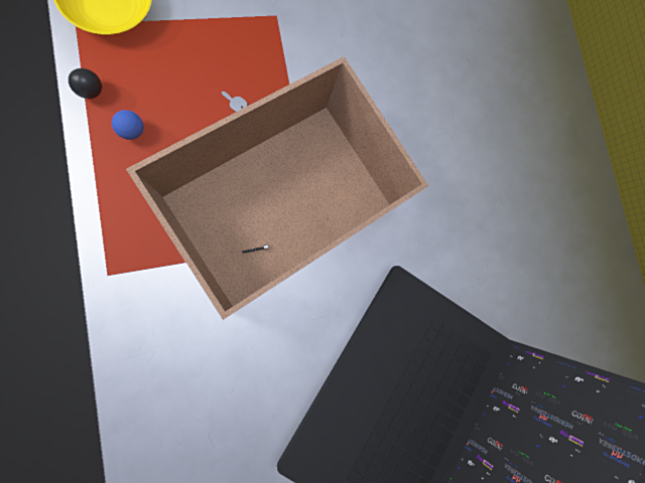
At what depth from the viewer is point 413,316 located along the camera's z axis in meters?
0.546

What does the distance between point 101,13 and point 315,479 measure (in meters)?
0.740

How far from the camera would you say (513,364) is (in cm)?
54.0

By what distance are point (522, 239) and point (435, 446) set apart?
0.360 meters

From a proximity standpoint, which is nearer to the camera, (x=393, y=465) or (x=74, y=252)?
(x=393, y=465)

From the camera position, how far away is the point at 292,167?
0.552 metres

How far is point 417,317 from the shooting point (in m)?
0.546

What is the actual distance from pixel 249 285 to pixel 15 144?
1.309 metres

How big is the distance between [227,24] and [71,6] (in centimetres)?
21.8

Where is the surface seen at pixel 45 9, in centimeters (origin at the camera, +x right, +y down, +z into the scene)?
(-104.6, -87.8, 135.2)

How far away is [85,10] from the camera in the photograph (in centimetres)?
52.7

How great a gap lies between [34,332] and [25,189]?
1.639 ft

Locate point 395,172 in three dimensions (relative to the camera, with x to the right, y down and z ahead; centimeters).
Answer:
(10.2, -9.6, 49.9)

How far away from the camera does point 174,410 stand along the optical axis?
48.4 cm

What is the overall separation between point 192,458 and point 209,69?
1.842 ft

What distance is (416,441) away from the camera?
522 millimetres

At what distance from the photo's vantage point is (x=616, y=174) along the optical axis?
655 mm

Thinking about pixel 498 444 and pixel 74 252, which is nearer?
pixel 498 444

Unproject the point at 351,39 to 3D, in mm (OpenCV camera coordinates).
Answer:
(48, -340, 601)

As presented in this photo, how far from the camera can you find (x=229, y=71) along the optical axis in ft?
1.828
